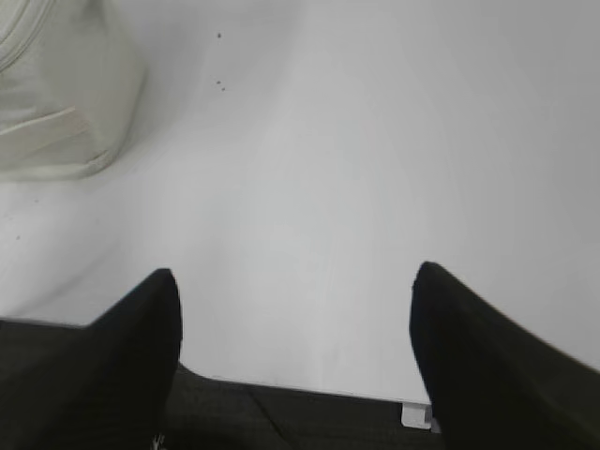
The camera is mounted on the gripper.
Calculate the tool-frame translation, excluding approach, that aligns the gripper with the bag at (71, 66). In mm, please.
141 left; 33 up
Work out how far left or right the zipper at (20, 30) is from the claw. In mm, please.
147 left
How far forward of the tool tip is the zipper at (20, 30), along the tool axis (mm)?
174
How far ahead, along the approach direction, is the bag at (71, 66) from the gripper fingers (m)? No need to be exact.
0.21
